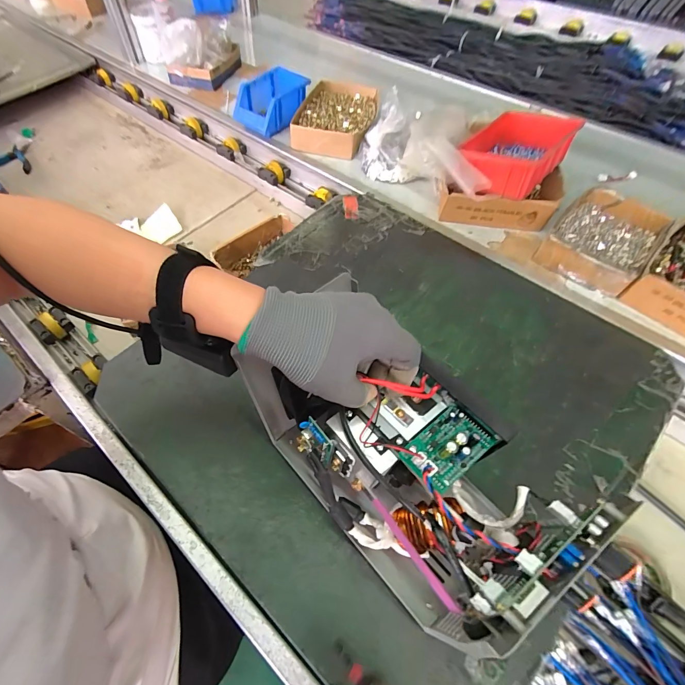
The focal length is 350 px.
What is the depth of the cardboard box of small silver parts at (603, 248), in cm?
57.0
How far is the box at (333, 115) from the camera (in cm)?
78.8
